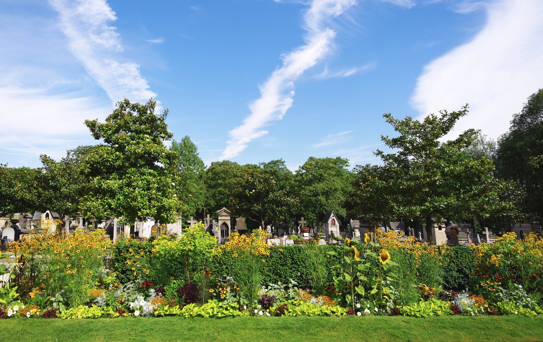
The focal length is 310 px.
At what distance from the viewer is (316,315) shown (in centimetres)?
689

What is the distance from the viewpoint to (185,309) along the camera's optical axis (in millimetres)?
6941

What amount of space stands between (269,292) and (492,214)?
1029cm

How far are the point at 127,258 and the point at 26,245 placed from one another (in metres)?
2.32

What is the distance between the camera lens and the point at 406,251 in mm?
8094

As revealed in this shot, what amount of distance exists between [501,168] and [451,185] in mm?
21316

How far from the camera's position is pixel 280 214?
26031 millimetres

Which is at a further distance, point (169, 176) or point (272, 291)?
point (169, 176)

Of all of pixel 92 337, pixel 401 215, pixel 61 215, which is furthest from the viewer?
pixel 61 215

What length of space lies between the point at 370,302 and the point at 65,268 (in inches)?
282

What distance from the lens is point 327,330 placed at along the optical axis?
6102mm

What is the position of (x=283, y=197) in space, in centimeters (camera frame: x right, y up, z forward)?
(101, -222, 2552)

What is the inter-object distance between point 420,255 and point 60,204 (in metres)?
22.6

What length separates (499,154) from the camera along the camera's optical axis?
29469 millimetres

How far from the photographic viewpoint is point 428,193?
12602 mm

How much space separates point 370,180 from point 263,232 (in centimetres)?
730

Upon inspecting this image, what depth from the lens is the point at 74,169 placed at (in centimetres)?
2277

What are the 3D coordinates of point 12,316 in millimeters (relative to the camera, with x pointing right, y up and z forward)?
(-5687, -3186, 6723)

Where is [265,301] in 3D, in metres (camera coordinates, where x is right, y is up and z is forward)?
(-0.14, -3.10, 7.27)

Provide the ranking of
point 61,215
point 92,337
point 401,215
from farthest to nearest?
point 61,215
point 401,215
point 92,337

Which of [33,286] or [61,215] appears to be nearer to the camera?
[33,286]

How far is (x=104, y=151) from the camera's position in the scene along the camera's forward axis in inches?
525

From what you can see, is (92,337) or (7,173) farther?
(7,173)
